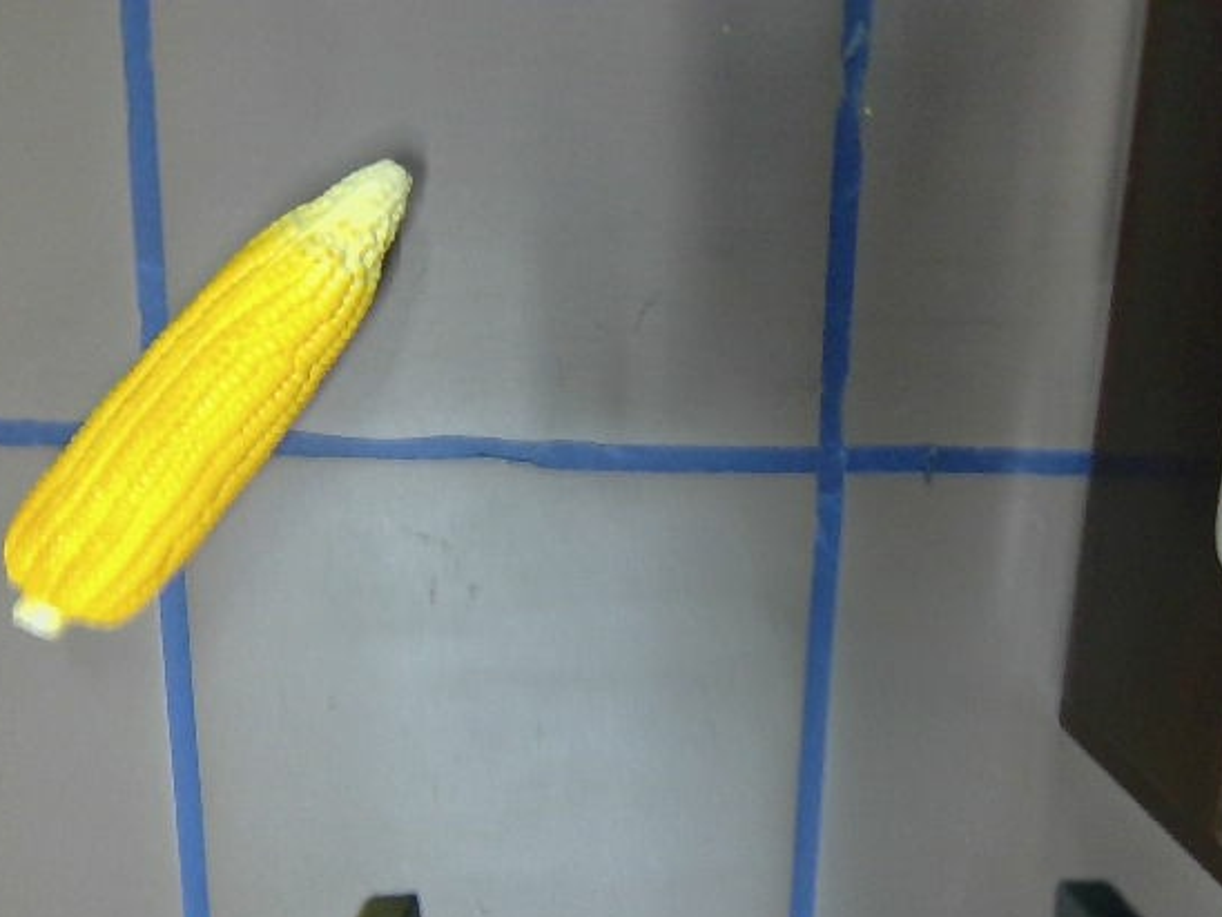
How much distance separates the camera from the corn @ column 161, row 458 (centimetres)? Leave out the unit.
32.2
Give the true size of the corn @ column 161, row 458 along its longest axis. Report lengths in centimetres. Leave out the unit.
19.3
